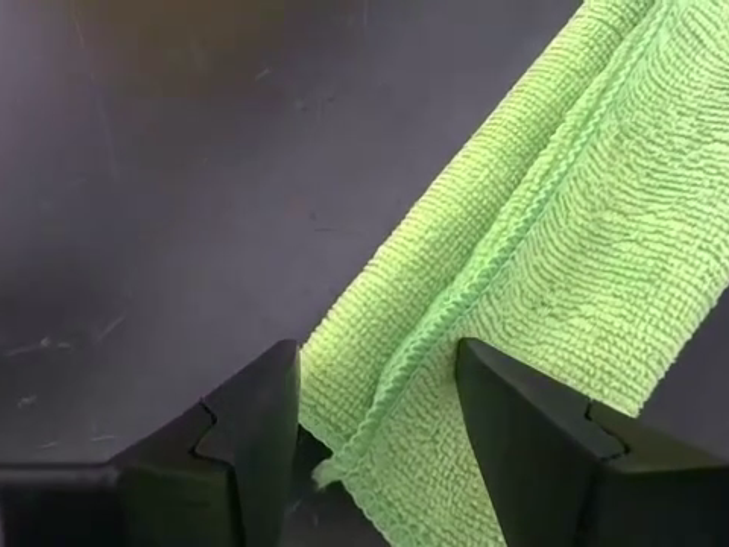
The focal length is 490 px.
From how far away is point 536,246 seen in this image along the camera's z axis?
0.430 ft

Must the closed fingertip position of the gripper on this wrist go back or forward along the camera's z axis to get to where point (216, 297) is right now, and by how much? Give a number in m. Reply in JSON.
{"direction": "forward", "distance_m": 0.033}

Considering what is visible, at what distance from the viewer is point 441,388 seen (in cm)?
12.3

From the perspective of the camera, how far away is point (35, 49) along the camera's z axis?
0.154 metres

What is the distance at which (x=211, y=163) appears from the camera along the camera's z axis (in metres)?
0.149

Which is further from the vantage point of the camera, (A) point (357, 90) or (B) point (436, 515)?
(A) point (357, 90)

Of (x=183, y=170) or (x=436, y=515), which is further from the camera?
(x=183, y=170)

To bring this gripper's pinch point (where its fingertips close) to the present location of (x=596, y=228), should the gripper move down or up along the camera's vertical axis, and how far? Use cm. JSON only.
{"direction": "up", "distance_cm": 3.2}

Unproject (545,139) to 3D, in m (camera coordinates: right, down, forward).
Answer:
(0.049, -0.037, 0.137)

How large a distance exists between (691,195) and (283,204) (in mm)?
112

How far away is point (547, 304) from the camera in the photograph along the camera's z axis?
0.427 feet

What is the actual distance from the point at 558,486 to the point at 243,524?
0.043 metres

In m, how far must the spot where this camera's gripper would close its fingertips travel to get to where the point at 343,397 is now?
0.016

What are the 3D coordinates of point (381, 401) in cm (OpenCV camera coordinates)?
(0.4, 3.1, 11.8)

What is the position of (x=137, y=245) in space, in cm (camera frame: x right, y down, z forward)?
(-6.9, -0.8, 14.4)

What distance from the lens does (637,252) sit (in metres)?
0.132

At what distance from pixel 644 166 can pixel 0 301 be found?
189mm

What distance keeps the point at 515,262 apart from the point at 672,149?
55 millimetres

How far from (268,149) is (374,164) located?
3.3 cm

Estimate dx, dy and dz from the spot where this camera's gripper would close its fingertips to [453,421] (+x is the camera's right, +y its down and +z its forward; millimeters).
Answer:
(18, 17, 13)

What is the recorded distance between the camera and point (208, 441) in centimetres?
6.1

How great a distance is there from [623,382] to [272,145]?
0.116 metres

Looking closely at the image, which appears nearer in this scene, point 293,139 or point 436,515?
point 436,515

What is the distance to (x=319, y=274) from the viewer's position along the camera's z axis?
0.144 m

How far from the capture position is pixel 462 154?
0.450 ft
